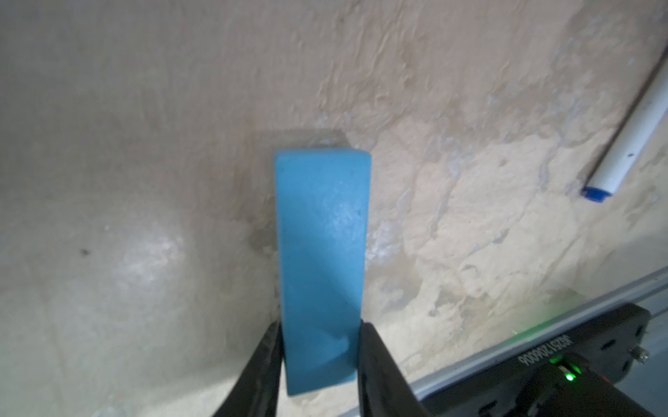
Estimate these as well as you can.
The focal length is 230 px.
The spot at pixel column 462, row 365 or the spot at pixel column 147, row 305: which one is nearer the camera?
spot at pixel column 147, row 305

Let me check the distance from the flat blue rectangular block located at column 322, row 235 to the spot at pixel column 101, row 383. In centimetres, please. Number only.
9.1

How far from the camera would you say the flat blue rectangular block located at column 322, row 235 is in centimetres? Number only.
7.2

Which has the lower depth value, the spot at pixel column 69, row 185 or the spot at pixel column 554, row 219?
spot at pixel column 69, row 185

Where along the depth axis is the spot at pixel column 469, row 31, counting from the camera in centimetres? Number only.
8.0

